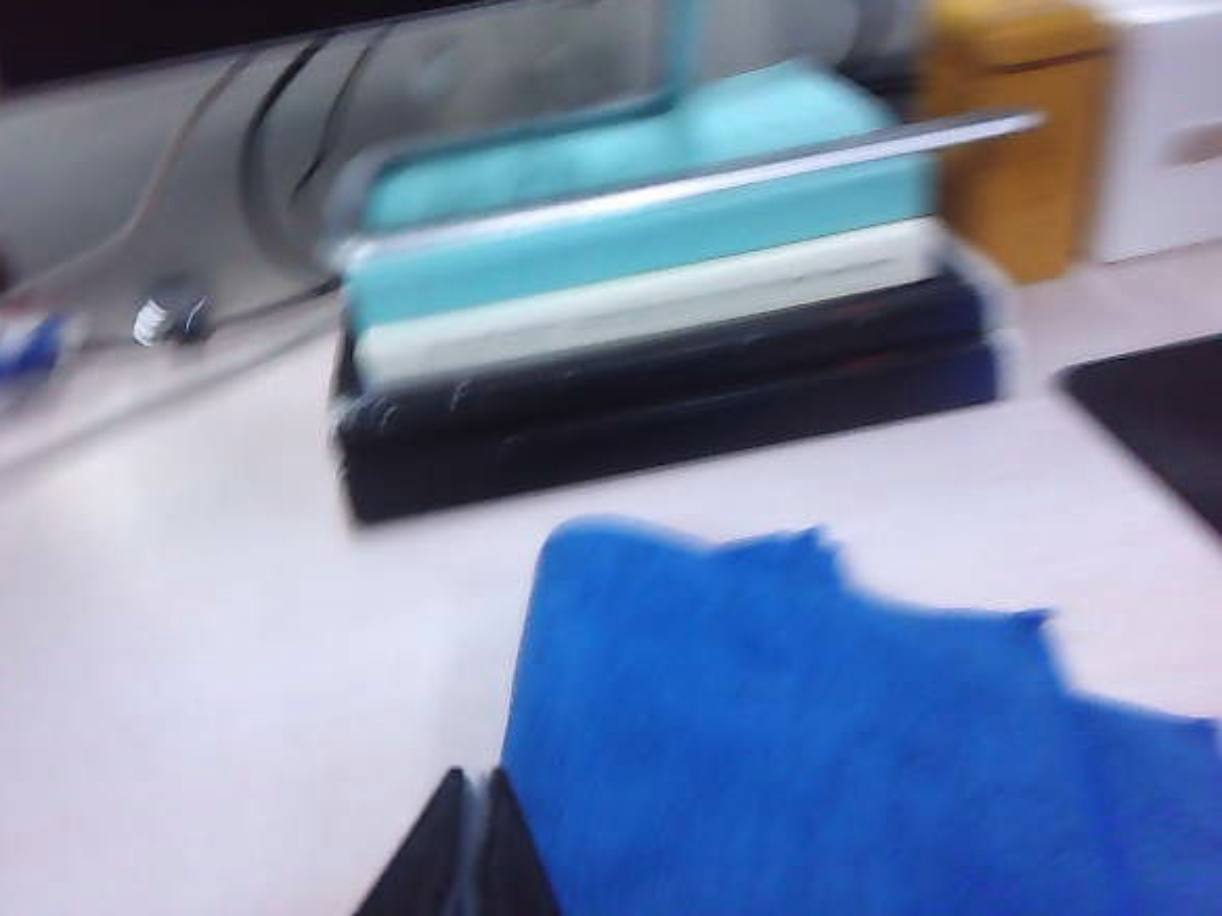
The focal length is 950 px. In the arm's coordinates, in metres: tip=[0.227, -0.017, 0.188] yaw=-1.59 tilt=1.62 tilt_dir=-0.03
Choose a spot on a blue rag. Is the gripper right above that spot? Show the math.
Blue rag: at (734, 743)
Going straight down, the gripper lands: below the image
Error right in the image ≈ 0.029 m
Error up in the image ≈ 0.127 m
Image right, in the arm's axes = (cos(yaw), sin(yaw)) = (cos(-1.59), sin(-1.59)) = (-0.019, -1.000)
Image up, in the arm's axes = (-sin(yaw), cos(yaw)) = (1.000, -0.019)
Move = error right × image right + error up × image up = 0.029 × (-0.019, -1.000) + 0.127 × (1.000, -0.019) = (0.126, -0.031) m
New position = tip + move = (0.227, -0.017) + (0.126, -0.031) = (0.353, -0.048) m
Distance to move = √(0.126² + (-0.031)²) = 0.130 m
Lined up (within 0.02 m)? 0.130 ≥ 0.02, so no
